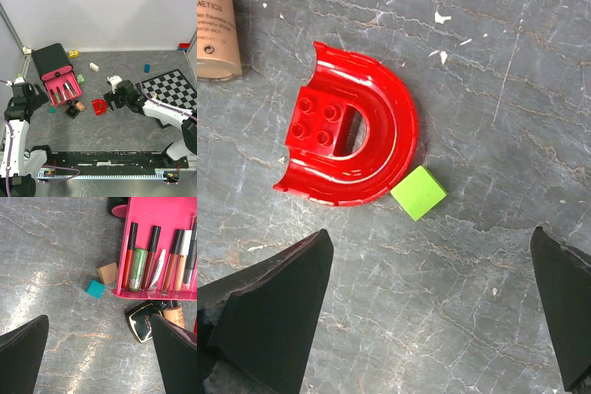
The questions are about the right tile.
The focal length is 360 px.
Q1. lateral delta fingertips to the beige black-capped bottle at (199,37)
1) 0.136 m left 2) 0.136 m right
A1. 1

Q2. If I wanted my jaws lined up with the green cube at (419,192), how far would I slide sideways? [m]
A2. 0.008 m left

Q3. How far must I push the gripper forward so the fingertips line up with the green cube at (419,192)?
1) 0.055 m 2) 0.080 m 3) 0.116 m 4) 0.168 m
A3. 1

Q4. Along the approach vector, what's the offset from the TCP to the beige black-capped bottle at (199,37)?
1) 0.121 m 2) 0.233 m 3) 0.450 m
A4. 1

